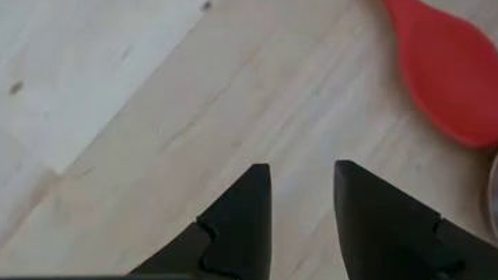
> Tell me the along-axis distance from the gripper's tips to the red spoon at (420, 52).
about 8.9 cm
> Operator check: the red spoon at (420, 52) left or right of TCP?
right
